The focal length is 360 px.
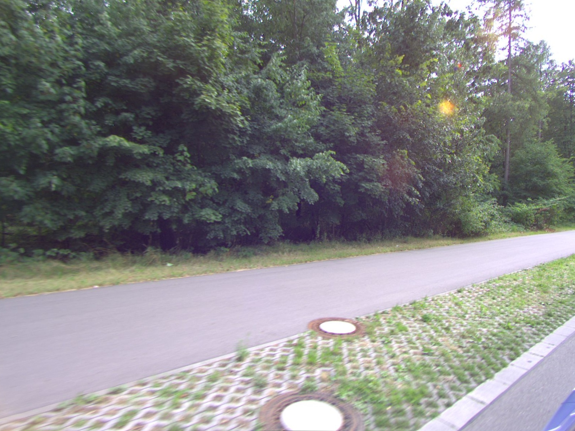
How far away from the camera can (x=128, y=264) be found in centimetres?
851

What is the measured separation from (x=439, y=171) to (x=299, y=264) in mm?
10531

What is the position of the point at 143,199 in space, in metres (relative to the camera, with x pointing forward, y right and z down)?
(9.14, -3.63, -0.39)

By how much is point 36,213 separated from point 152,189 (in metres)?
2.56

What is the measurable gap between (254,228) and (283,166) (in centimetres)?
200

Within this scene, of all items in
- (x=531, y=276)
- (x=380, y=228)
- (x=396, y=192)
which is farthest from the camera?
(x=380, y=228)

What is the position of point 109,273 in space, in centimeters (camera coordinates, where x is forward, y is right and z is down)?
(705, -344, 108)

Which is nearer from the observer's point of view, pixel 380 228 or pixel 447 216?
pixel 380 228

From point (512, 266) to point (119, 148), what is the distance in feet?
34.4

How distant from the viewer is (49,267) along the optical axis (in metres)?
7.56

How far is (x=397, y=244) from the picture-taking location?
13.2m

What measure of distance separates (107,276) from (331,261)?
5.27 m

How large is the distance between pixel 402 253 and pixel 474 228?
7657mm

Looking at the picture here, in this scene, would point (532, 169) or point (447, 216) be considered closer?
point (447, 216)

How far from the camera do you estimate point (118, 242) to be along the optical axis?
30.1ft

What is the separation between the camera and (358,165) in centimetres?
1275

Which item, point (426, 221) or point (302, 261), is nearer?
point (302, 261)

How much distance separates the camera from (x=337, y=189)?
13626mm

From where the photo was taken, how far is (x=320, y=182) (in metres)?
11.9

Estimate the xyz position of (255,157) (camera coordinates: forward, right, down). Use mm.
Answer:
(10213, -895, -1589)

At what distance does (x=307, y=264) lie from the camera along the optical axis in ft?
29.1

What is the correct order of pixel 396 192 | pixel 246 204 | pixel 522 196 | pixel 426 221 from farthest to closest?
pixel 522 196 → pixel 426 221 → pixel 396 192 → pixel 246 204

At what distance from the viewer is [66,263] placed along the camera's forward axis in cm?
794
